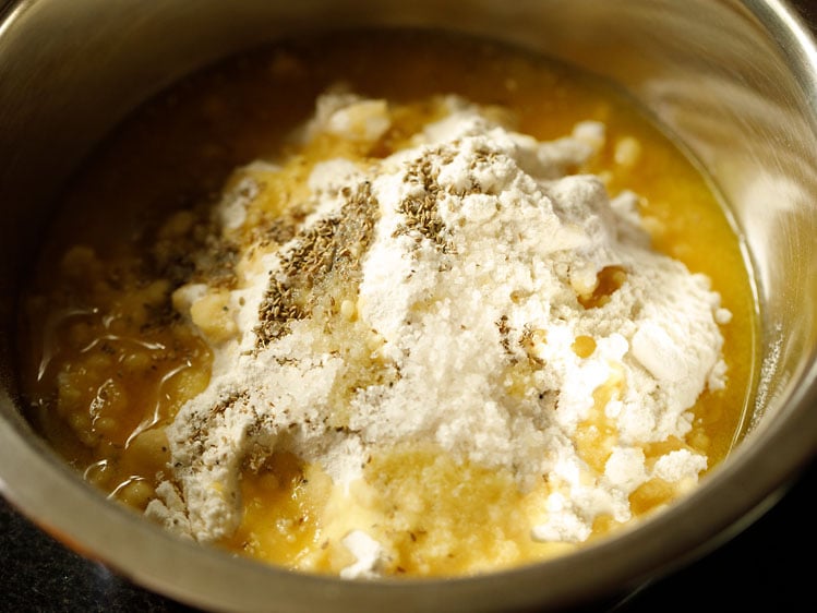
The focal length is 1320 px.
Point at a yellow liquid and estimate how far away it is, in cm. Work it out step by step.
Pixel: (163, 223)
Opposite edges: (26, 315), (746, 266)
Apparent span = √((746 − 26)² + (315 − 266)²) = 722 px
Physical span ≈ 16.4 cm
Depth = focal length × physical span ÷ apparent span = 1320 × 16.4 ÷ 722 = 30.0 cm
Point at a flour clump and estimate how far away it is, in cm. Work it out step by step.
Pixel: (443, 328)
Opposite edges: (203, 333), (727, 315)
Apparent span = √((727 − 203)² + (333 − 315)²) = 524 px
Physical span ≈ 10.6 cm
Depth = focal length × physical span ÷ apparent span = 1320 × 10.6 ÷ 524 = 26.7 cm
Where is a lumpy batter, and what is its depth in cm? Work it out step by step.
Pixel: (327, 299)
Opposite edges: (27, 304), (753, 315)
Apparent span = √((753 − 27)² + (315 − 304)²) = 726 px
Physical span ≈ 15.2 cm
Depth = focal length × physical span ÷ apparent span = 1320 × 15.2 ÷ 726 = 27.6 cm
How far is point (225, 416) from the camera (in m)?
0.264
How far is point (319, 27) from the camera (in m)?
0.337
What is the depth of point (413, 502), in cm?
25.1
